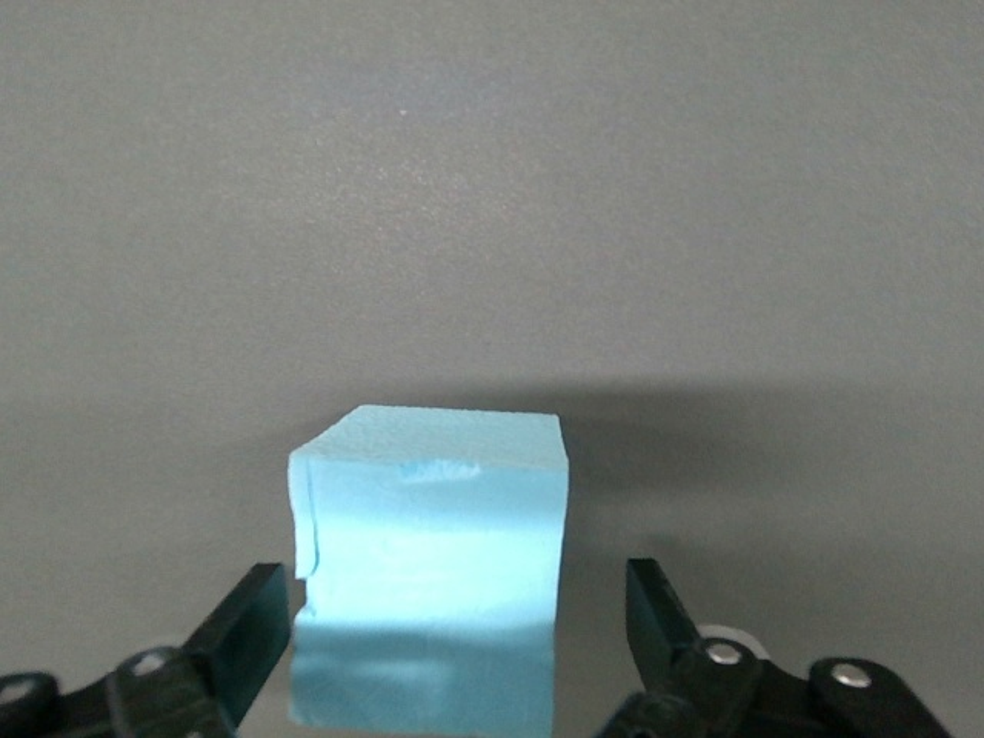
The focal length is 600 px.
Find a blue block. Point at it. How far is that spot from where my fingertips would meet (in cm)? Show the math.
Where the fingertips would meet: at (459, 600), depth ≈ 16.4 cm
Blue block: at (428, 511), depth ≈ 11.5 cm
Forward = object depth - fingertip depth = 11.5 - 16.4 = -4.9 cm
Right of the fingertips ≈ -0.3 cm
Down from the fingertips ≈ -3.6 cm
Straight-line distance = √(forward² + right² + down²) = √((-4.9)² + (-0.3)² + (-3.6)²) = 6.1 cm
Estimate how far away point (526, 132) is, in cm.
16.4
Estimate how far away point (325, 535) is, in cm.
11.6
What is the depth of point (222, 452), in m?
0.18
